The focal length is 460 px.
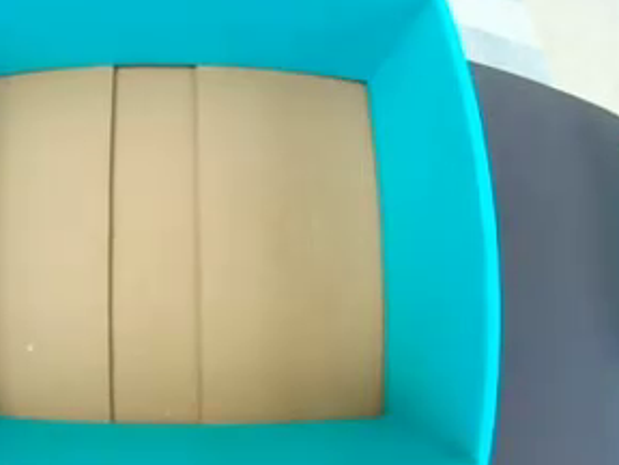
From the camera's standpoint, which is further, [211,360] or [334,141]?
[334,141]

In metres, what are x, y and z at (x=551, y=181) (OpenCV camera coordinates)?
(0.268, -0.064, 0.448)

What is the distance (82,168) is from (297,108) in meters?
0.177

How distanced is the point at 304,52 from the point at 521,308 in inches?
11.80

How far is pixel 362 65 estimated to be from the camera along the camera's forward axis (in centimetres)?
36.2

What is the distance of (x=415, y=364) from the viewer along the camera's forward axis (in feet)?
1.013

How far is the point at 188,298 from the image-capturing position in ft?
1.042

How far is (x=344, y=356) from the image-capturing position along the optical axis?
1.134 ft

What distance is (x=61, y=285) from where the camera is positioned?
0.958 ft

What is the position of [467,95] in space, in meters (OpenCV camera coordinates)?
(0.097, -0.082, 0.253)

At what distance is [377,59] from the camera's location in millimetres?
350

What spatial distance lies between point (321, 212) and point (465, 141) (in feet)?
0.452

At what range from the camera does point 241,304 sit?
1.077ft

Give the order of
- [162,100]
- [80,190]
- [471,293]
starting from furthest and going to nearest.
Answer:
1. [162,100]
2. [80,190]
3. [471,293]

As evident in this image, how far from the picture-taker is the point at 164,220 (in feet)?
1.056

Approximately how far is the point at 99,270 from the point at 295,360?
16.1 centimetres

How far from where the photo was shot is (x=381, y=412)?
34.8cm

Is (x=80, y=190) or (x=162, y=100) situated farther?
(x=162, y=100)

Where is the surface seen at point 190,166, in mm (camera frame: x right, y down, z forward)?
(-88, -51, 334)

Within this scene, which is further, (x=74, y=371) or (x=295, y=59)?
(x=295, y=59)

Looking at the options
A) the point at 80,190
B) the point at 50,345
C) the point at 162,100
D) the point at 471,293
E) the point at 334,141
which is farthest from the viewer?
the point at 334,141

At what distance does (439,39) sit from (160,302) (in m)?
0.266

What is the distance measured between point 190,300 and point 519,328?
30.9cm
